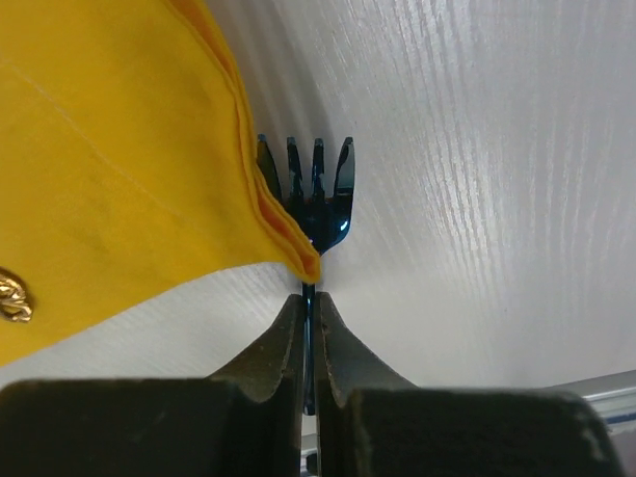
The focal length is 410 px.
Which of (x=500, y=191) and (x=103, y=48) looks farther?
(x=500, y=191)

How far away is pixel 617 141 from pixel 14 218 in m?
0.169

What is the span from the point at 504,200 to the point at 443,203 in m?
0.019

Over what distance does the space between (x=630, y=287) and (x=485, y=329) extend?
0.060 meters

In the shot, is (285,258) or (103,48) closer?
(103,48)

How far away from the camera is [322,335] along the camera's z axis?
0.329 feet

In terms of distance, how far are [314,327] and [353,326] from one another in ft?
0.232

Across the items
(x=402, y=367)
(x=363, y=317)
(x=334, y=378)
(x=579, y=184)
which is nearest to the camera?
(x=334, y=378)

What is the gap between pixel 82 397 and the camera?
3.3 cm

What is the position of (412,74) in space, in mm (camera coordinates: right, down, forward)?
(21, -37, 92)

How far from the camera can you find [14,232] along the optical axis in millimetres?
118

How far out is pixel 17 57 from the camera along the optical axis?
82 mm

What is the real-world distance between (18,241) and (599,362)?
0.910 ft

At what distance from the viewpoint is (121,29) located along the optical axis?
8.0 centimetres

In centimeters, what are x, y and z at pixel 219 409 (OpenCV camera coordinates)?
(-0.8, 1.4, 3.2)

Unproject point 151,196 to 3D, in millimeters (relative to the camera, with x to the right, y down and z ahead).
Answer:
(-45, -11, 111)

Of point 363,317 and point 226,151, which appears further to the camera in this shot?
point 363,317

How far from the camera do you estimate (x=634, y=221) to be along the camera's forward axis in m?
0.135

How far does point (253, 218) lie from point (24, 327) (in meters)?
0.110

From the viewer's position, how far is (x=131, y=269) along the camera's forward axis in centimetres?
13.3

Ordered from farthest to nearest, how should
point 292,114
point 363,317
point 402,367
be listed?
point 402,367 > point 363,317 > point 292,114

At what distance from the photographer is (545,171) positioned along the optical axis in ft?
0.383

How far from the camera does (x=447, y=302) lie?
16.5 centimetres
